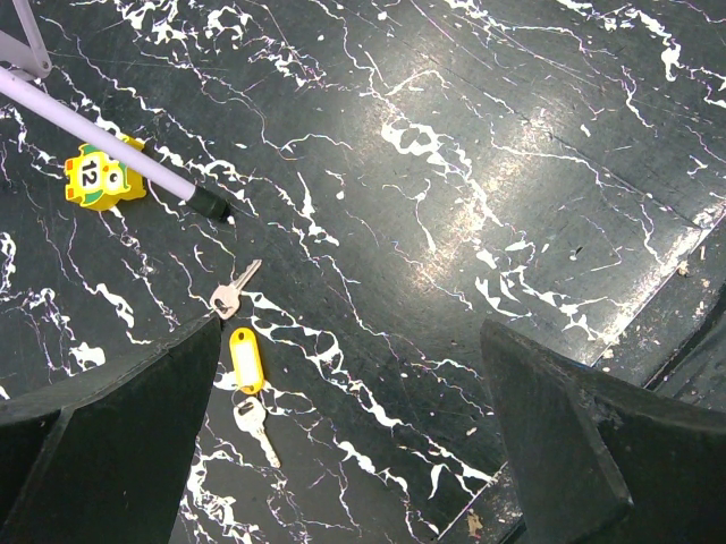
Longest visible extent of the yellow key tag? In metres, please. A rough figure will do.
Somewhere around 0.05 m.

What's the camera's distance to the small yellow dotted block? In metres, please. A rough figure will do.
I'd estimate 0.37 m.

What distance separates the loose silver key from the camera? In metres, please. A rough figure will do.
About 0.34 m from the camera.

